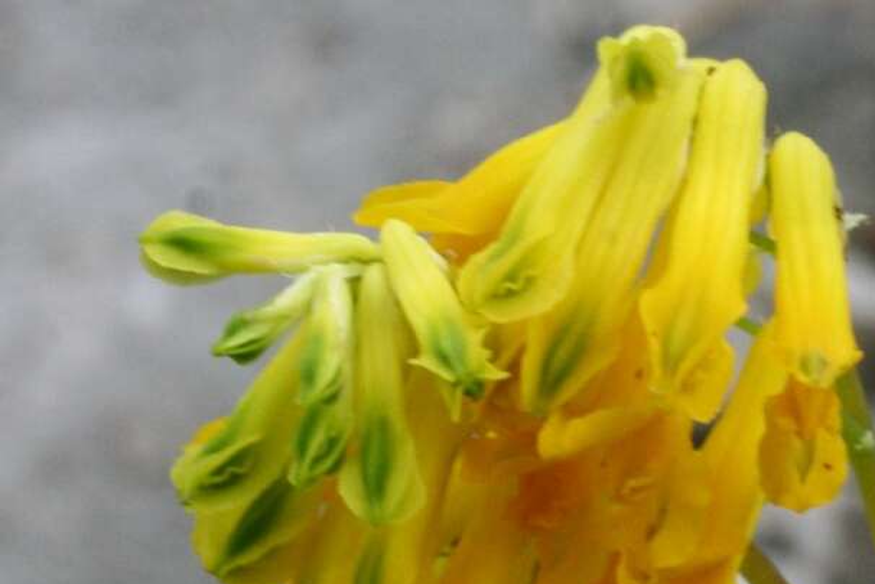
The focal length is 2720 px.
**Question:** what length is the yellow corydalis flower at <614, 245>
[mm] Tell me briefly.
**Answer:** About 17 mm.

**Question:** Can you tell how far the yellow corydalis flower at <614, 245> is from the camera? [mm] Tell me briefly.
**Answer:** 120 mm.

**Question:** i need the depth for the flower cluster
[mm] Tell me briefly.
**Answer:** The camera is 118 mm from the flower cluster.

